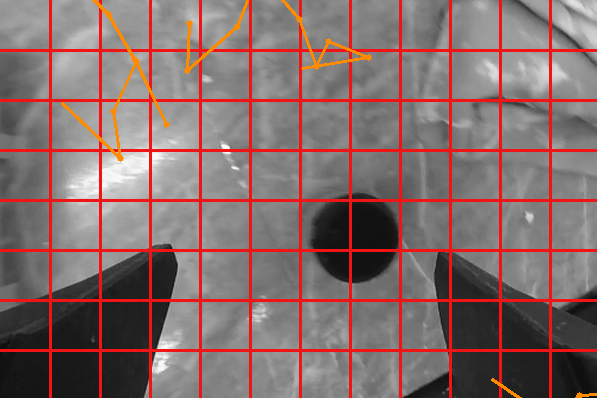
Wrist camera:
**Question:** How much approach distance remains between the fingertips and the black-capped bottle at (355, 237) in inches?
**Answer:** 1.6 inches

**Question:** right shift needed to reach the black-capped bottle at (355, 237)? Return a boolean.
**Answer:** true

